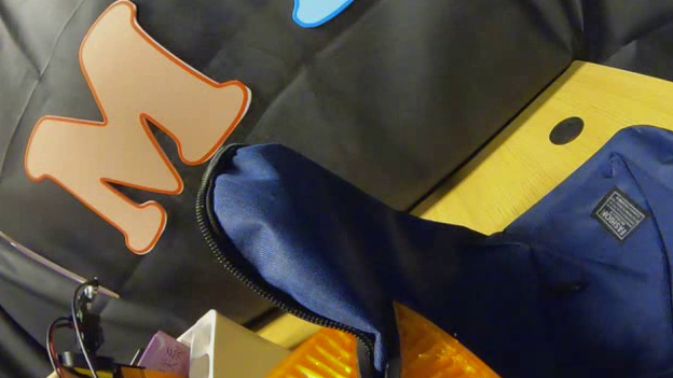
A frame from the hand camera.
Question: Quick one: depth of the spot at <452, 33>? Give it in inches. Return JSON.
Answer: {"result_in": 17.4}

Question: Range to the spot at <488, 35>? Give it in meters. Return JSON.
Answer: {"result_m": 0.444}

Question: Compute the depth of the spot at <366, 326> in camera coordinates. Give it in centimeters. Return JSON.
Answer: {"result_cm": 10.9}

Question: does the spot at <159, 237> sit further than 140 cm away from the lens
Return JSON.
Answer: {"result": false}

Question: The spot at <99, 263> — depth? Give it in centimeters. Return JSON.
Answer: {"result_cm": 59.1}

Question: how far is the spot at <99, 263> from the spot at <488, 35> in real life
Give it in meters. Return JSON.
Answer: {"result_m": 0.878}

